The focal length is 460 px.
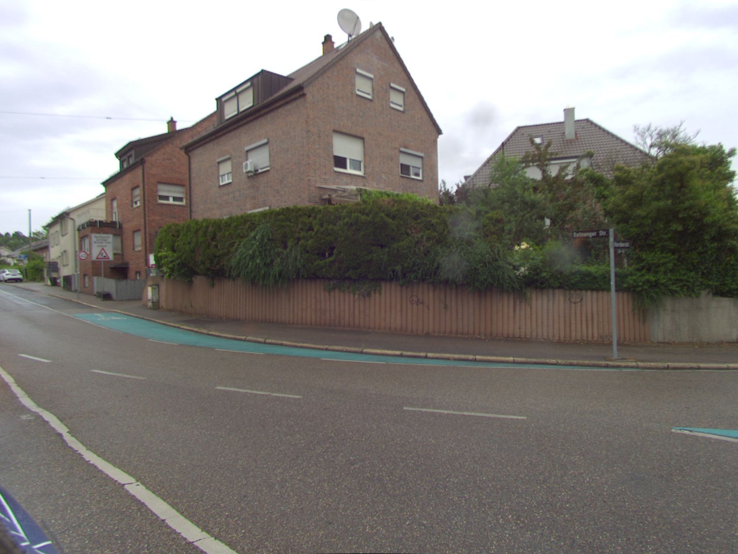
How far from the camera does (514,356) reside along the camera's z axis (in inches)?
417

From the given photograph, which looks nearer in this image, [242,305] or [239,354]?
[239,354]

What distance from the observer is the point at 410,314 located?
14619 millimetres

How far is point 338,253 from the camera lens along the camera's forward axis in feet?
48.6

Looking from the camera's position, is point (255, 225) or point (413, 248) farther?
point (255, 225)

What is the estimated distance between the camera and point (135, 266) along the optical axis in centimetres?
3134

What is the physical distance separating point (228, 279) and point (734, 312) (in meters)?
17.6

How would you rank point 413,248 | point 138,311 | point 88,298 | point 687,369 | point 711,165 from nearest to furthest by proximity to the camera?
point 687,369
point 413,248
point 711,165
point 138,311
point 88,298

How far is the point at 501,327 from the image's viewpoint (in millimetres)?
14214

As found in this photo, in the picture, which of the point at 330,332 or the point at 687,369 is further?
the point at 330,332

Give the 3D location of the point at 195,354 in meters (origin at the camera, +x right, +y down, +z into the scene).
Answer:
(-4.08, 1.76, 10.83)

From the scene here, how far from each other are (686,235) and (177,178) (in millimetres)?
28349

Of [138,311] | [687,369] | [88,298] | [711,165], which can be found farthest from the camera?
[88,298]

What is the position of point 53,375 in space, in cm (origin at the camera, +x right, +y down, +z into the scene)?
(-534, 162, 781)

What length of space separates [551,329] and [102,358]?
12099 mm

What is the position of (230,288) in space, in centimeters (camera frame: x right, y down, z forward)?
(-528, 42, 1761)

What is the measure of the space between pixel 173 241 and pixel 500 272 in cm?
1353

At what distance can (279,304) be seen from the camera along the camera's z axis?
16.2m

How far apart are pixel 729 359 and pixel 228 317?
15557 millimetres

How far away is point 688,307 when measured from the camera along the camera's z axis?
1454 centimetres

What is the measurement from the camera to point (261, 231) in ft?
51.4

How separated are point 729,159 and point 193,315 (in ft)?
66.6

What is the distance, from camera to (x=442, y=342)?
13.0 m
